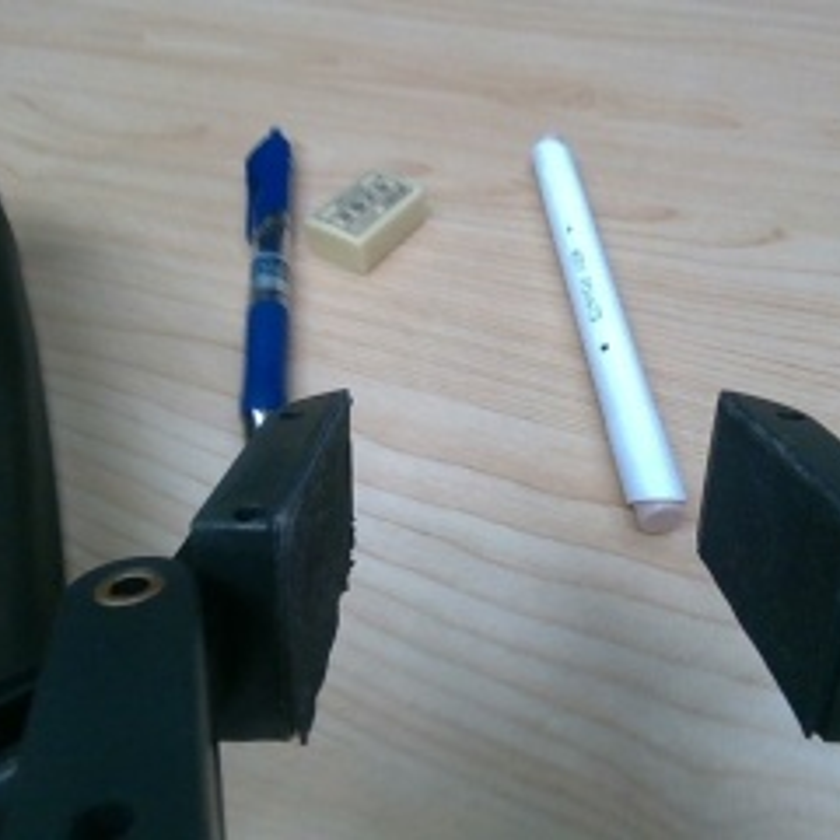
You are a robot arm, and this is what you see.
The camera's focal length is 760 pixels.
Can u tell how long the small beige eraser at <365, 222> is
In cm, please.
3.5 centimeters

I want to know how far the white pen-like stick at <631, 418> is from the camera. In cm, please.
17.7 centimeters

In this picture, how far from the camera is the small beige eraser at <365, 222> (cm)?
22.6 centimeters

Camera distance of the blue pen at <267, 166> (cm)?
25.3 centimeters

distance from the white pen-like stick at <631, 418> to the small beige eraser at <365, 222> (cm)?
10.2 centimeters

